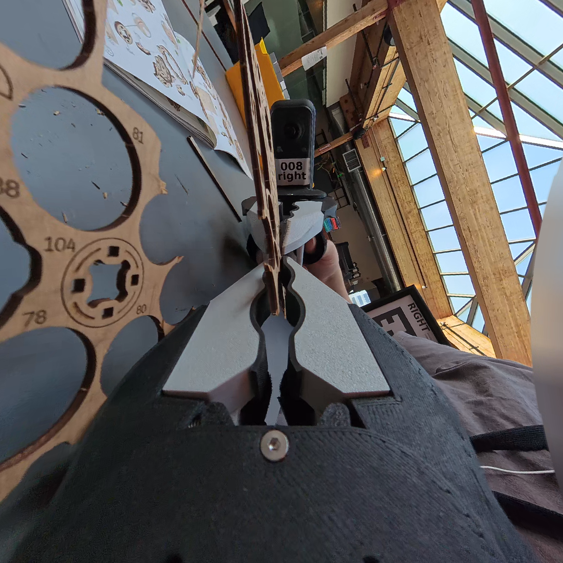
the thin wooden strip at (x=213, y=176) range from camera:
245 millimeters
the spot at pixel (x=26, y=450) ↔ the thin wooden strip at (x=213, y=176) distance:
239 millimeters
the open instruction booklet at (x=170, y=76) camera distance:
199 millimeters
